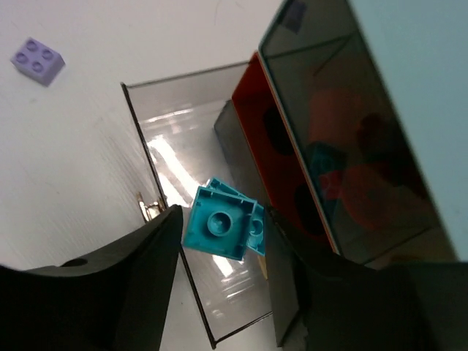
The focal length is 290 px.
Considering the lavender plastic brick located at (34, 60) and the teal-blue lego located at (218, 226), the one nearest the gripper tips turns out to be the teal-blue lego.
